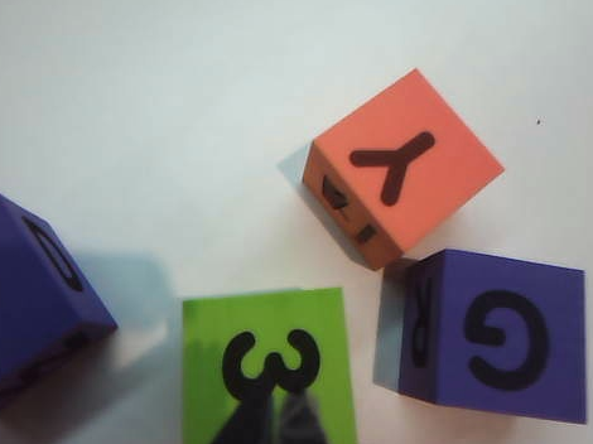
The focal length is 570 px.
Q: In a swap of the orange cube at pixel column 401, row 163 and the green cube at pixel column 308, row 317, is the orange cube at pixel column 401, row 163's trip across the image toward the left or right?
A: Left.
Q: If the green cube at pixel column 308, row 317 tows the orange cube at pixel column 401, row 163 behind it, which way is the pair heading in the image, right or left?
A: Left.
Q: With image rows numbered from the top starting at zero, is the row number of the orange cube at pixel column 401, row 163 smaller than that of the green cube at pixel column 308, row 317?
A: Yes.
